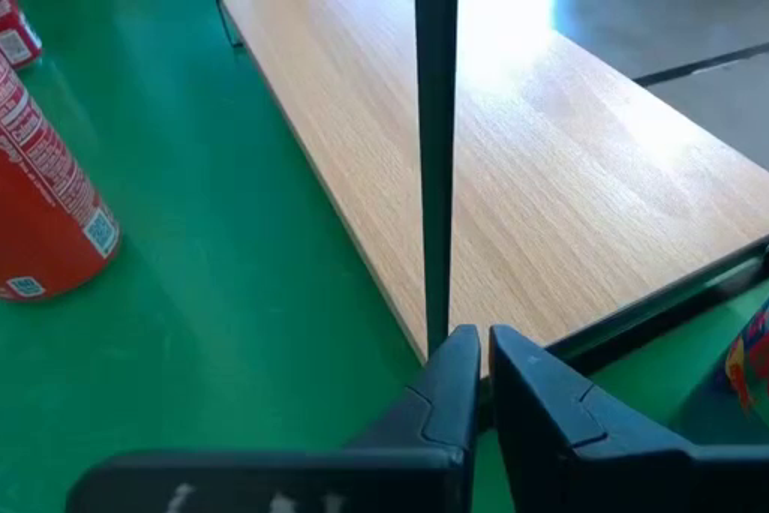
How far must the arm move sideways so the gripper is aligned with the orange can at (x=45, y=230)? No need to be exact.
It comes to 19 cm left.
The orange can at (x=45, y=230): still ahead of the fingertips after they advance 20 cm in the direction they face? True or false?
false
